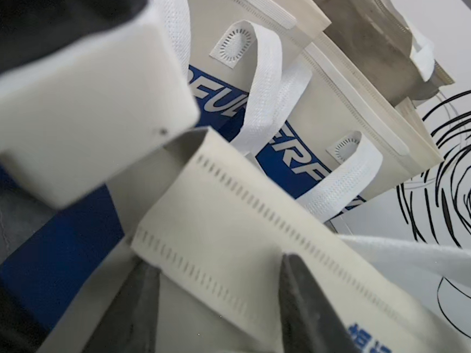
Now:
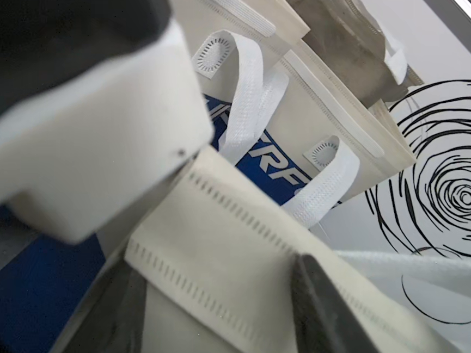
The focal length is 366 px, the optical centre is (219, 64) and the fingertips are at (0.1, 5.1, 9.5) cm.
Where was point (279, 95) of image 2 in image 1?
[301, 88]
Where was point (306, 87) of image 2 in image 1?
[329, 81]
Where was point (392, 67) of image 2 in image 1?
[418, 64]
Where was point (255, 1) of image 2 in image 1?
out of view
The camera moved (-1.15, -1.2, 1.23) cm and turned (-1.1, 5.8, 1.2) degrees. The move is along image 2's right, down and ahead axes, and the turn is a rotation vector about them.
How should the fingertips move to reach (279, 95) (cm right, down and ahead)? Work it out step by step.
Same point in image 1: (301, 88)
Lens distortion: small
Without the rotation = (301, 88) rotated by (1.1, -5.8, -1.2) degrees = (263, 79)
Disparity in x = 263 - 279 = -16 px
Pixels from centre = 263 - 219 = 44 px
Depth = (focal length * move right - pixels from centre * move ahead) / disparity = (366 * (-1.15) - 44 * 1.23) / (-16) = (-420.9 - 54.12) / (-16) = -475.02 / (-16) = 29.7 cm
Right of the camera: about 4.8 cm
Down from the camera: about 2.3 cm
From the fingertips = (right, down, depth) - fingertips = (4.8, 2.3, 29.7) - (0.1, 5.1, 9.5) = (4.7, -2.8, 20.2) cm
Is that point where the fingertips would close? no
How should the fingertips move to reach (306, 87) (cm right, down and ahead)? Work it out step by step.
Same point in image 1: (329, 81)
Lens distortion: small
Without the rotation = (329, 81) rotated by (1.1, -5.8, -1.2) degrees = (290, 72)
Disparity in x = 290 - 306 = -16 px
Pixels from centre = 290 - 219 = 71 px
Depth = (focal length * move right - pixels from centre * move ahead) / disparity = (366 * (-1.15) - 71 * 1.23) / (-16) = (-420.9 - 87.33) / (-16) = -508.23 / (-16) = 31.8 cm
Right of the camera = (x - centre x) * depth / focal length = (306 - 219) * 31.8 / 366 = 7.6 cm
Down from the camera = (y - centre y) * depth / focal length = (87 - 64) * 31.8 / 366 = 2.0 cm
From the fingertips = (right, down, depth) - fingertips = (7.6, 2.0, 31.8) - (0.1, 5.1, 9.5) = (7.5, -3.1, 22.3) cm
Is that point where the fingertips would close? no
